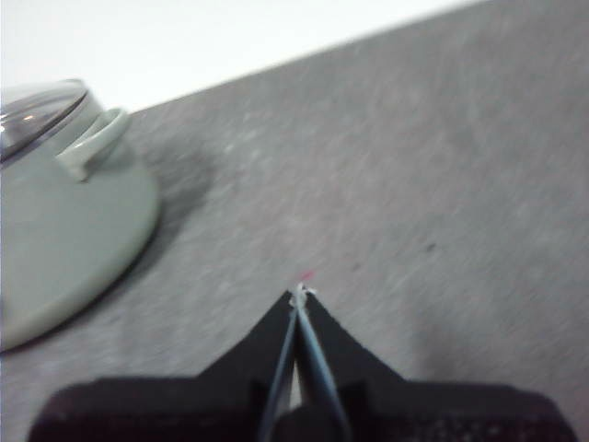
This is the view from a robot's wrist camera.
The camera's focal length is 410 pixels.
| the pot located at [65, 213] lateral offset from jaws (millimeters) | 172 to the left |
| remaining stroke from the gripper tips to the pot located at [65, 213] (millimeters) | 172 |
